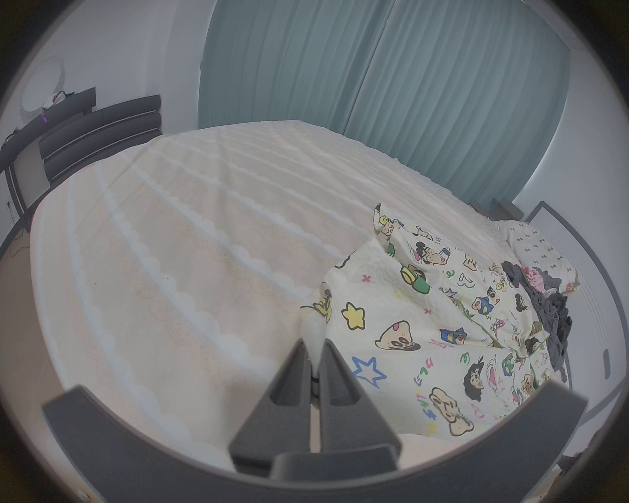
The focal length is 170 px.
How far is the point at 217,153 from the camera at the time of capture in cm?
33.9

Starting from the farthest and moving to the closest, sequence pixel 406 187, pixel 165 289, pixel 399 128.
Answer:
1. pixel 399 128
2. pixel 406 187
3. pixel 165 289

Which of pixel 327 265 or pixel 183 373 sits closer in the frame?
pixel 183 373

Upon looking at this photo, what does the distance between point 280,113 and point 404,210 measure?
1480 millimetres

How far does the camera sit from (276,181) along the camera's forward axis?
303 mm

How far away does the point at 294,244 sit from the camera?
0.208 meters

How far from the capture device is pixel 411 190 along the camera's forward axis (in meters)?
0.543

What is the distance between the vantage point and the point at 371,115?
104.2 centimetres

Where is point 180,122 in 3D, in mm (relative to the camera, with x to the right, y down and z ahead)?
(-1401, -1364, 1221)

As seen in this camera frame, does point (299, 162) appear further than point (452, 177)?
No

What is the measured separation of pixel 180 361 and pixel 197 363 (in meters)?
0.014

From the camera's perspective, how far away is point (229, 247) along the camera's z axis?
17.6cm

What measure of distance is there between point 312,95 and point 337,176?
1.254 meters

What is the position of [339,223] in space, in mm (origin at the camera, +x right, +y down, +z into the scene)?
(40, -43, 261)

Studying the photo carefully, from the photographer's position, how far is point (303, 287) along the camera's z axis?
0.170m

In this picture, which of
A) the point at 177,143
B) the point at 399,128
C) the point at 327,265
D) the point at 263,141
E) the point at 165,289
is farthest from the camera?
the point at 399,128

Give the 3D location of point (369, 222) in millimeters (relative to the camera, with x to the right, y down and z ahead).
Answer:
(99, -52, 290)

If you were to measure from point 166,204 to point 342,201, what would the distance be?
294 millimetres

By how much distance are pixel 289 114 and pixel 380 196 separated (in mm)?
1376

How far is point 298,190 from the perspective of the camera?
0.300 m

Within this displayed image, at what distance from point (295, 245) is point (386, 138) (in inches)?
55.36

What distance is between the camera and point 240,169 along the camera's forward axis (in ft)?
0.998
